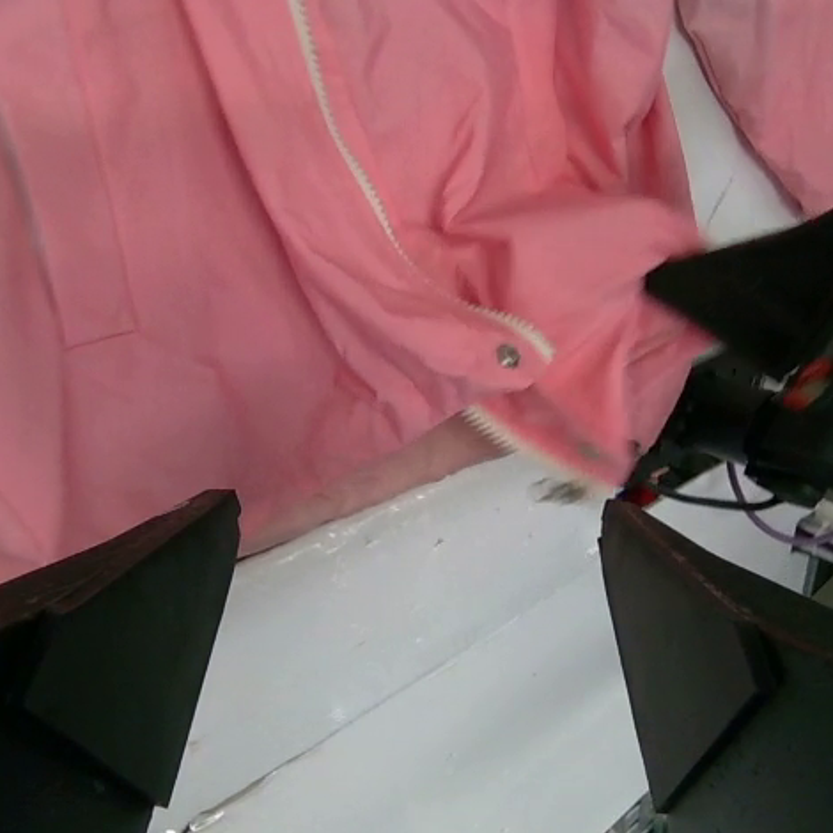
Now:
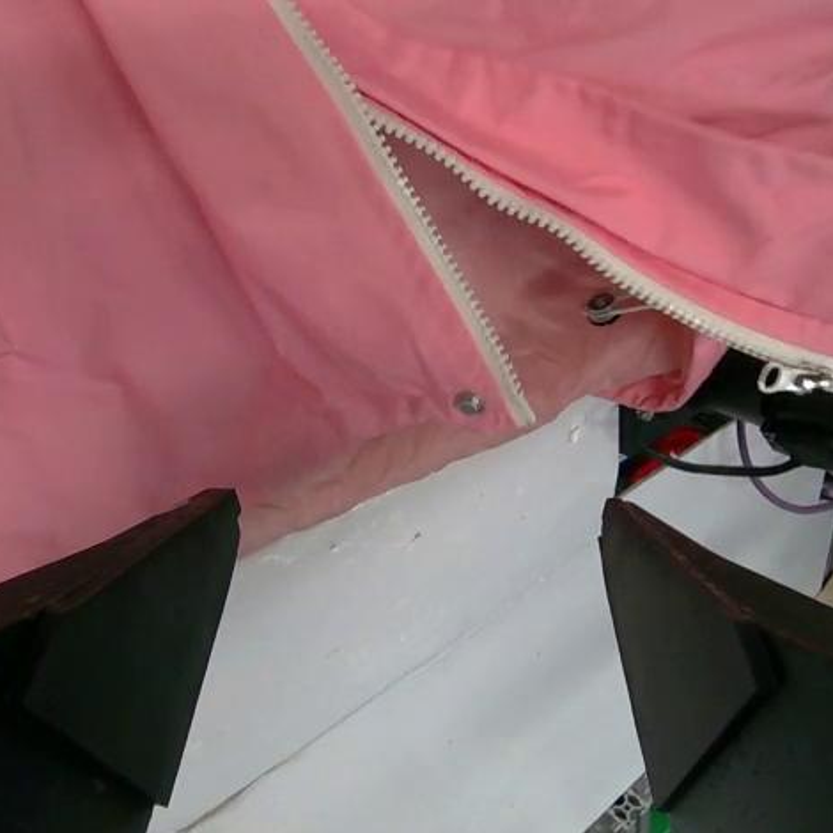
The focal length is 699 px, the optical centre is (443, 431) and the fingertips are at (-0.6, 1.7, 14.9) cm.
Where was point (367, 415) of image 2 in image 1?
[419, 407]
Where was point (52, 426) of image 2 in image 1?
[162, 399]
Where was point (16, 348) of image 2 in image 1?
[141, 328]
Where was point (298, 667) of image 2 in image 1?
[324, 659]
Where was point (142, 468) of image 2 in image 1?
[227, 447]
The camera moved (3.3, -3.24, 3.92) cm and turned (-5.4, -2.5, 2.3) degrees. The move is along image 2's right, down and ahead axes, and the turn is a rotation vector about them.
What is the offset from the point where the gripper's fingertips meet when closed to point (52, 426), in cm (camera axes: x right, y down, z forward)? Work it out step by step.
Same point in image 1: (162, 399)
Lens distortion: small
Corrected for the turn = (162, 399) rotated by (5.4, 2.5, -2.3) degrees = (192, 344)
Parallax in x = 192 - 52 = 140 px
Pixels from centre = 192 - 443 = -251 px
Depth = (focal length * move right - pixels from centre * move ahead) / parallax = (699 * 3.3 - (-251) * 3.92) / 140 = (2306.7 - (-983.92)) / 140 = 3290.62 / 140 = 23.5 cm
Right of the camera: about -13.3 cm
Down from the camera: about -0.2 cm
From the fingertips = (right, down, depth) - fingertips = (-13.3, -0.2, 23.5) - (-0.6, 1.7, 14.9) = (-12.7, -1.9, 8.6) cm
Is that point where the fingertips would close? no
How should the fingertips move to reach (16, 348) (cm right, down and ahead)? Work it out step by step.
Same point in image 1: (141, 328)
Lens distortion: small
Corrected for the turn = (141, 328) rotated by (5.4, 2.5, -2.3) degrees = (166, 274)
Parallax in x = 166 - 16 = 150 px
Pixels from centre = 166 - 443 = -277 px
Depth = (focal length * move right - pixels from centre * move ahead) / parallax = (699 * 3.3 - (-277) * 3.92) / 150 = (2306.7 - (-1085.84)) / 150 = 3392.54 / 150 = 22.6 cm
Right of the camera: about -13.9 cm
Down from the camera: about -2.8 cm
From the fingertips = (right, down, depth) - fingertips = (-13.9, -2.8, 22.6) - (-0.6, 1.7, 14.9) = (-13.3, -4.5, 7.7) cm
Is that point where the fingertips would close? no
